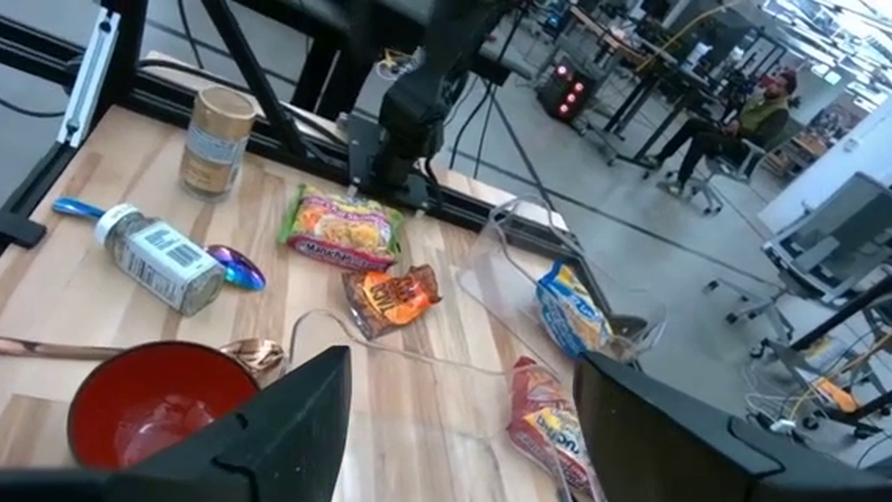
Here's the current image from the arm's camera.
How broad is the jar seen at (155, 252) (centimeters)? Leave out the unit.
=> 5.4
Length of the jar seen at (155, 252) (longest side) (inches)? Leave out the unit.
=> 4.5
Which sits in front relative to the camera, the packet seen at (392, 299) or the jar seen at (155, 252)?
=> jar
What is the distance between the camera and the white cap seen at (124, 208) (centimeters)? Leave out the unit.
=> 44.1
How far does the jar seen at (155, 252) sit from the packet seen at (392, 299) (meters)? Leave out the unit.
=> 0.248
